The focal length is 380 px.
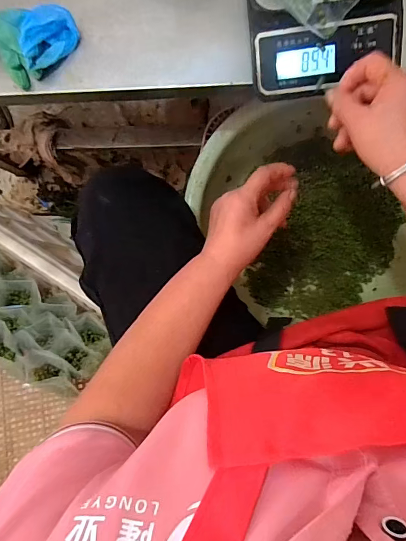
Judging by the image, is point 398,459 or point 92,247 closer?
point 398,459

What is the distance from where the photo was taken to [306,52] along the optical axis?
41.8 cm

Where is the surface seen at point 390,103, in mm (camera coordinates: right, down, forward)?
(159, -141, 332)

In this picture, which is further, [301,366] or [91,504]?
[301,366]

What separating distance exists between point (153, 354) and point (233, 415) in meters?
0.137

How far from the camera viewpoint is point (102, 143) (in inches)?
28.12

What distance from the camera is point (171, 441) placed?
0.744 feet

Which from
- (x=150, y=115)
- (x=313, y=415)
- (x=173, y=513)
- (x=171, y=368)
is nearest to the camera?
(x=173, y=513)

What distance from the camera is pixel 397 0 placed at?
39.8 cm

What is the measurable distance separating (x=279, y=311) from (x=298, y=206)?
0.178 metres

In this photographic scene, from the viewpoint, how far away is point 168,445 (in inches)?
8.85

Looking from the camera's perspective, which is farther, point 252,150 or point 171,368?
point 252,150

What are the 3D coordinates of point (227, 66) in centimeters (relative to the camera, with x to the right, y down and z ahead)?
(2.8, -23.0, 44.6)

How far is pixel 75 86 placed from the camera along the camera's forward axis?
476 millimetres

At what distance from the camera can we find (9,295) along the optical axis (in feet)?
2.136

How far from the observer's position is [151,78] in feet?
1.535

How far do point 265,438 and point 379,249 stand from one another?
509mm

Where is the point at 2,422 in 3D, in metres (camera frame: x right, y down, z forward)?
(-0.337, 0.256, 0.638)

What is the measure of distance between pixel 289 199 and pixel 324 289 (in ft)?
0.940

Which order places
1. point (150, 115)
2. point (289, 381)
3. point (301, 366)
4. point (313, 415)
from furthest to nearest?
point (150, 115) > point (301, 366) > point (289, 381) > point (313, 415)

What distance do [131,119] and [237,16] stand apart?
0.534 m

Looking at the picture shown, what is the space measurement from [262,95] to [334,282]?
34.6 centimetres

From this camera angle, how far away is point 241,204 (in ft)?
1.308
